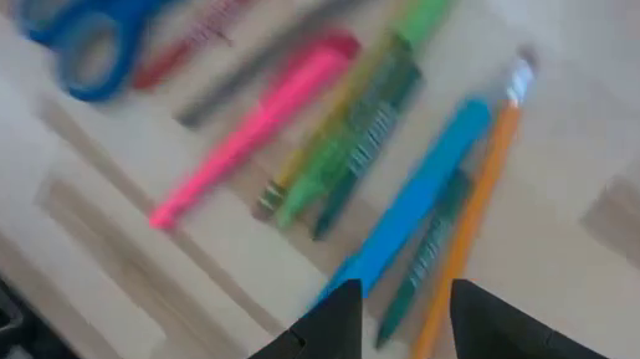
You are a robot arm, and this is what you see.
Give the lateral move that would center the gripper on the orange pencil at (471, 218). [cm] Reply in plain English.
For the fingers to line up with the orange pencil at (471, 218), the hand should shift 3.3 centimeters right.
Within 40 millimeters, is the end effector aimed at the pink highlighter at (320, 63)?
No.
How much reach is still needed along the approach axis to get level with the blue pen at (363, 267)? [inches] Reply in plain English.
Projected onto the approach axis, the distance from the fingertips to the blue pen at (363, 267) comes to 2.6 inches.
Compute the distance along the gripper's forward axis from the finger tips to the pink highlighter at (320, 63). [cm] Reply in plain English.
Ignoring sideways offset, the pink highlighter at (320, 63) is ahead of the fingertips along the approach axis by 9.2 centimeters.
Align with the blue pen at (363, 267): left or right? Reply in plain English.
To bring the tool in line with the blue pen at (363, 267), nudge it left.
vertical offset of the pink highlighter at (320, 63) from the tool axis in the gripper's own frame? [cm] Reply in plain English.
In the gripper frame, the vertical correction needed to align with the pink highlighter at (320, 63) is 6.0 centimeters up.
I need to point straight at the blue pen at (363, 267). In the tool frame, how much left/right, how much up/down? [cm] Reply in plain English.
Aligning the claw with the blue pen at (363, 267) in the tool frame takes 1.3 centimeters left and 2.4 centimeters down.
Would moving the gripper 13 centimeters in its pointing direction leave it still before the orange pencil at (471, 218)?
No.
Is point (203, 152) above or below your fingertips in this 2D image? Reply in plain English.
In the 2D image, point (203, 152) is above the fingertips.
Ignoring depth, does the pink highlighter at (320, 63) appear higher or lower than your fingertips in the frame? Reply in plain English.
In the frame, the pink highlighter at (320, 63) appears higher than the fingertips.
